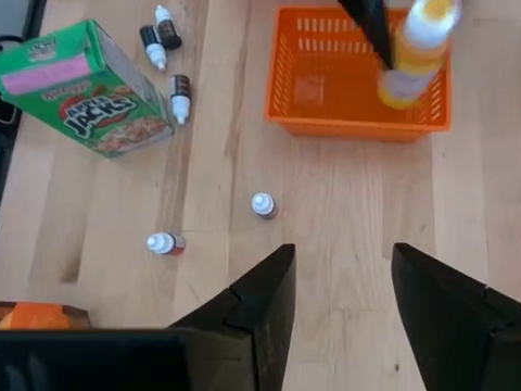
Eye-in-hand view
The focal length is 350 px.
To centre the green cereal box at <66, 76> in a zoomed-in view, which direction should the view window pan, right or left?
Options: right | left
left
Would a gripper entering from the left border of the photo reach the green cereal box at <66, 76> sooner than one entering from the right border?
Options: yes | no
yes
